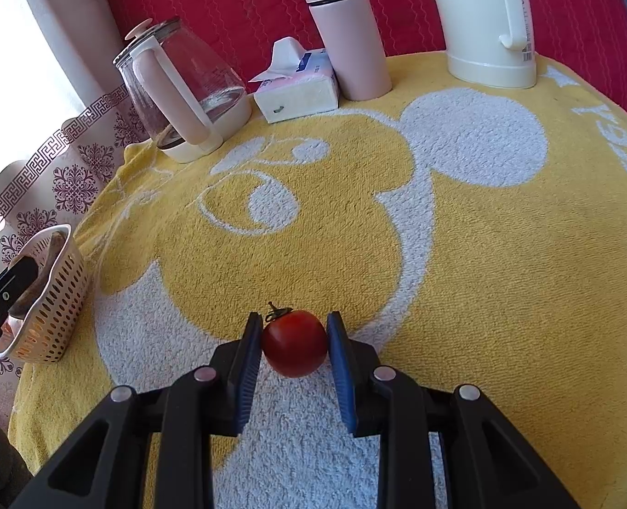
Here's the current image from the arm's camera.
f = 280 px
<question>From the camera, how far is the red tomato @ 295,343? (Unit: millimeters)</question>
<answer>~109 mm.</answer>
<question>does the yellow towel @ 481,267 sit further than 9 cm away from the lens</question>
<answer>Yep.</answer>
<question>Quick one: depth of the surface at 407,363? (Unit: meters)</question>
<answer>~0.114 m.</answer>
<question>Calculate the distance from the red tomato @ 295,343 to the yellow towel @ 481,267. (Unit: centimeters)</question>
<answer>~9.9 cm.</answer>
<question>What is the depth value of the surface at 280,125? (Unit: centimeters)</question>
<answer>~30.4 cm.</answer>
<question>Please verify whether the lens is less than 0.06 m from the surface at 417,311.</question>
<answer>Nope.</answer>
